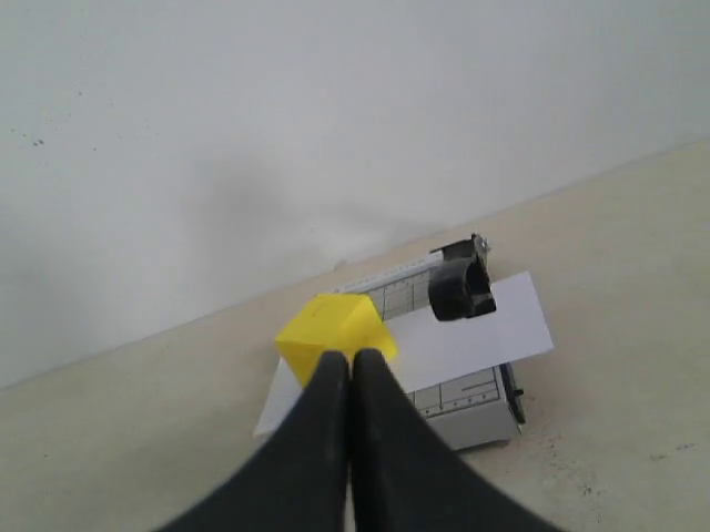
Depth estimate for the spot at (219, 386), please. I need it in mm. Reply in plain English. Relative to the camera, the spot at (219, 386) sits at a depth of 624 mm.
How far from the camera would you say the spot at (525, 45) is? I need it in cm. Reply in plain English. Measured from the camera, the spot at (525, 45) is 59.4 cm away.
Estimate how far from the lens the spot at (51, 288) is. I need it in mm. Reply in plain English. The camera sees the spot at (51, 288) at a depth of 830 mm.
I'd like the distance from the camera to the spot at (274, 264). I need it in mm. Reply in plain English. The depth of the spot at (274, 264) is 765 mm.
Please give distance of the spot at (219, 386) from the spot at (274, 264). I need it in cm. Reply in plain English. Straight-line distance, the spot at (219, 386) to the spot at (274, 264): 19.8 cm.
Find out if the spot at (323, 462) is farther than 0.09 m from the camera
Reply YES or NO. NO
